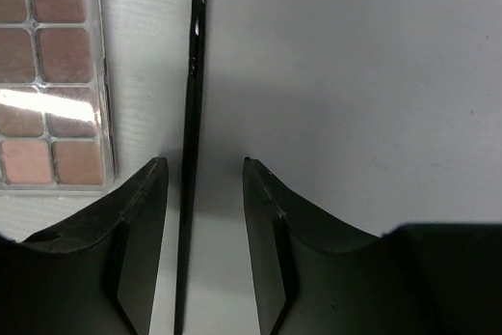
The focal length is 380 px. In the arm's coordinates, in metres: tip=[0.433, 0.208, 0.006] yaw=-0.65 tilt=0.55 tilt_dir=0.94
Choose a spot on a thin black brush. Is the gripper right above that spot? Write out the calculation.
Thin black brush: pixel (188, 171)
Where the gripper would land: (203, 164)
Gap right in the image ≈ -0.007 m
Gap up in the image ≈ -0.003 m
Image right, in the arm's axes = (cos(yaw), sin(yaw)) = (cos(-0.65), sin(-0.65)) = (0.796, -0.605)
Image up, in the arm's axes = (-sin(yaw), cos(yaw)) = (0.605, 0.796)
Move = gap right × image right + gap up × image up = -0.007 × (0.796, -0.605) + (-0.003) × (0.605, 0.796) = (-0.007, 0.002) m
New position = tip + move = (0.433, 0.208) + (-0.007, 0.002) = (0.426, 0.210) m
Distance to move = √((-0.007)² + 0.002²) = 0.007 m
Lined up (within 0.02 m)? 0.007 < 0.02, so yes
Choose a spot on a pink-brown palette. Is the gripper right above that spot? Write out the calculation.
Pink-brown palette: pixel (29, 36)
Where the gripper would land: (203, 164)
Gap right in the image ≈ -0.060 m
Gap up in the image ≈ 0.051 m
Image right, in the arm's axes = (cos(yaw), sin(yaw)) = (cos(-0.65), sin(-0.65)) = (0.796, -0.605)
Image up, in the arm's axes = (-sin(yaw), cos(yaw)) = (0.605, 0.796)
Move = gap right × image right + gap up × image up = -0.060 × (0.796, -0.605) + 0.051 × (0.605, 0.796) = (-0.017, 0.077) m
New position = tip + move = (0.433, 0.208) + (-0.017, 0.077) = (0.416, 0.285) m
Distance to move = √((-0.017)² + 0.077²) = 0.079 m
Lined up (within 0.02 m)? 0.079 ≥ 0.02, so no
